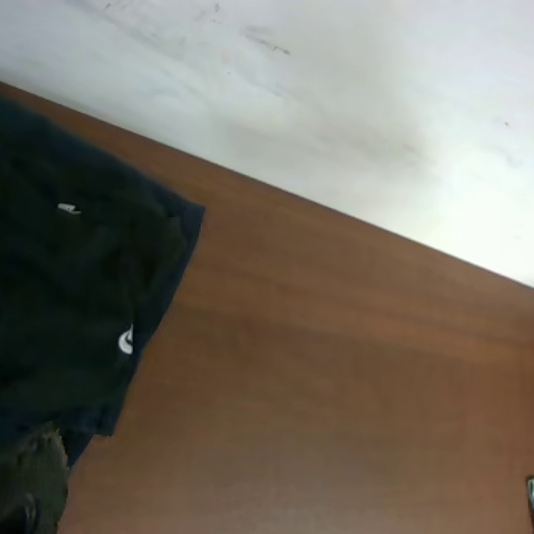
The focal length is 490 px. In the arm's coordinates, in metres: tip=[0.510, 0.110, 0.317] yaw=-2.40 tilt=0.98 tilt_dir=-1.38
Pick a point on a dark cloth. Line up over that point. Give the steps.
Dark cloth: at (9, 246)
Where the gripper would land: (21, 438)
Offset right in the image ≈ -0.036 m
Offset up in the image ≈ 0.118 m
Image right, in the arm's axes = (cos(yaw), sin(yaw)) = (cos(-2.40), sin(-2.40)) = (-0.737, -0.675)
Image up, in the arm's axes = (-sin(yaw), cos(yaw)) = (0.675, -0.737)
Move = offset right × image right + offset up × image up = -0.036 × (-0.737, -0.675) + 0.118 × (0.675, -0.737) = (0.106, -0.063) m
Target = tip + move = (0.510, 0.110) + (0.106, -0.063) = (0.616, 0.047) m
Length of the move = √(0.106² + (-0.063)²) = 0.123 m
Lined up before the move (within 0.02 m)? 0.123 ≥ 0.02, so no
